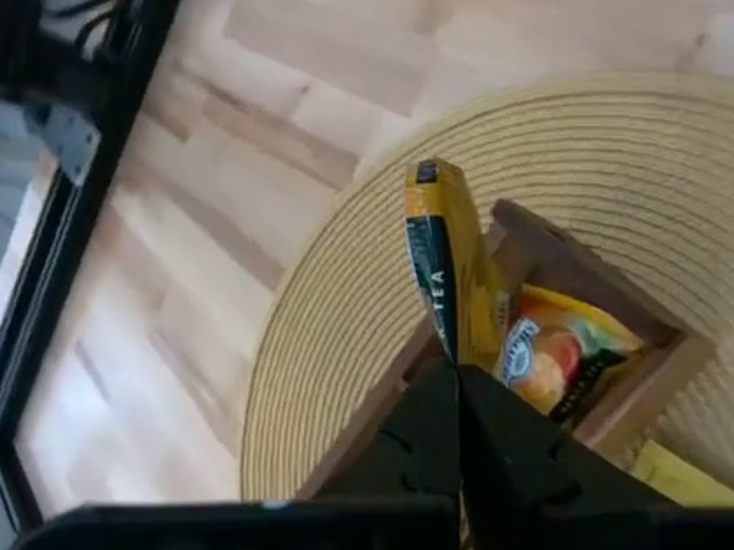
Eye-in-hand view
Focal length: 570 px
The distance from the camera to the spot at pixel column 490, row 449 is 75 mm.
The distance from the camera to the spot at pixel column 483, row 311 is 123 mm.
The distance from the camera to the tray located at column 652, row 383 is 166 mm.
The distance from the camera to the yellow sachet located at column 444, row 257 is 106 mm.
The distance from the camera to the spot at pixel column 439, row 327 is 105 mm.
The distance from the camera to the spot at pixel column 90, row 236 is 541 mm.
